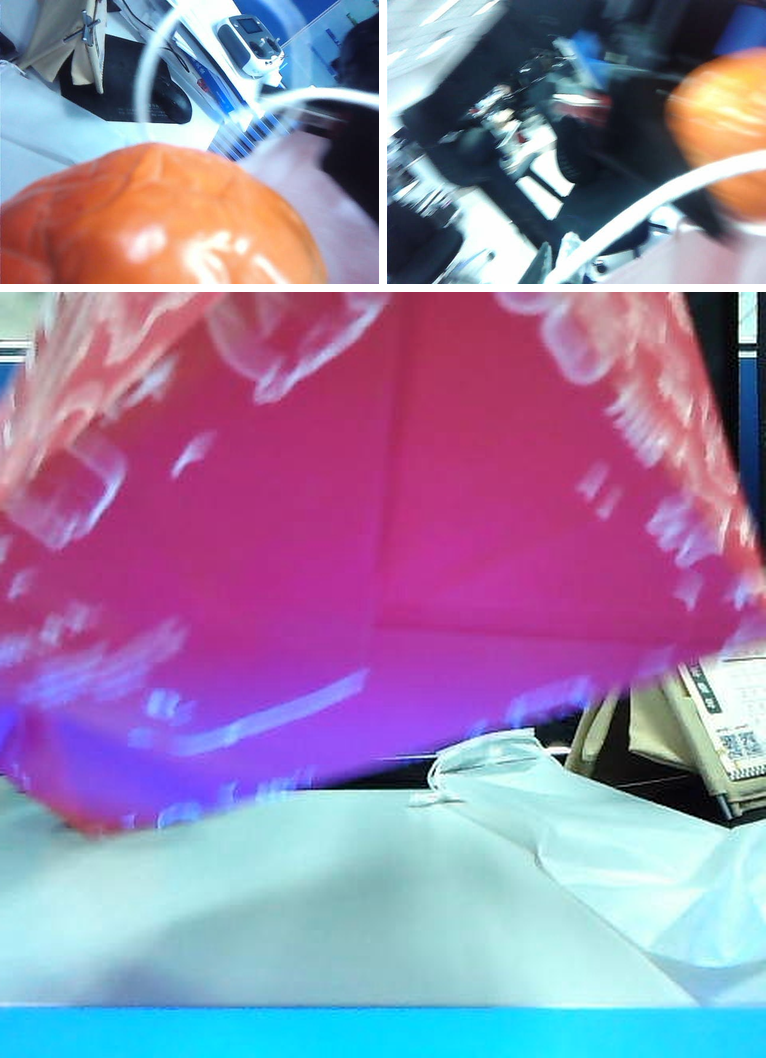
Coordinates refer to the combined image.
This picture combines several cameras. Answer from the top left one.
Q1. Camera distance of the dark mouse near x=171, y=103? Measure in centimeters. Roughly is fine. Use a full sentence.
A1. The depth of the dark mouse near x=171, y=103 is 58 centimeters.

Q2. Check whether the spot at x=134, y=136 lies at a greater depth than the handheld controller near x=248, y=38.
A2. No.

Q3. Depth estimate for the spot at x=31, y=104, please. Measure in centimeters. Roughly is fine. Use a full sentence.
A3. Measured from the camera, the spot at x=31, y=104 is 42 centimeters away.

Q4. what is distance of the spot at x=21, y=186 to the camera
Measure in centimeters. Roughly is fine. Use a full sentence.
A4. The spot at x=21, y=186 lies at roughly 37 centimeters from the camera.

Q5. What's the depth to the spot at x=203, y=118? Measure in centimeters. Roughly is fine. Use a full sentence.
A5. Measured from the camera, the spot at x=203, y=118 is 66 centimeters away.

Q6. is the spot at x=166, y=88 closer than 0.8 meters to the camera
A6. Yes.

